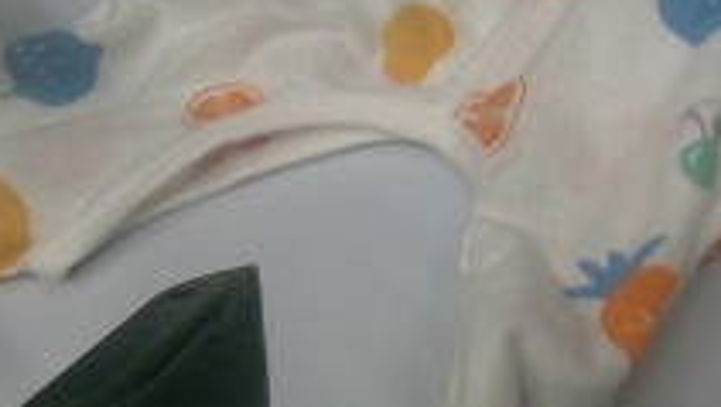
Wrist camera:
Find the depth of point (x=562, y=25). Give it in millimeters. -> ~205 mm
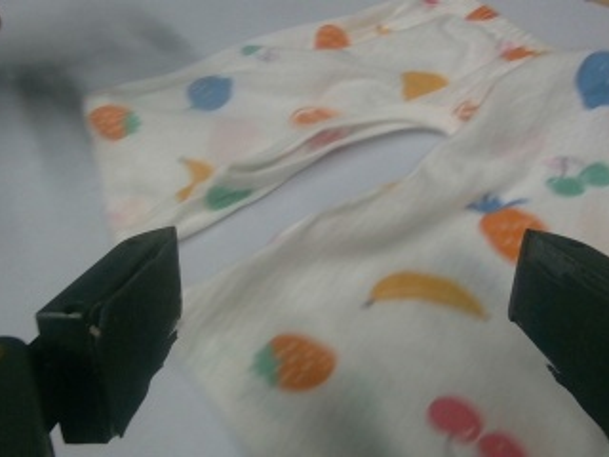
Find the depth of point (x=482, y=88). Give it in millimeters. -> ~222 mm
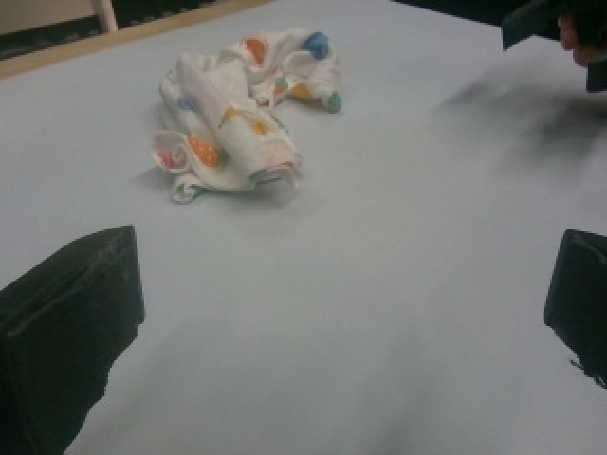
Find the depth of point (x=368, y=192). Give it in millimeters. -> ~268 mm
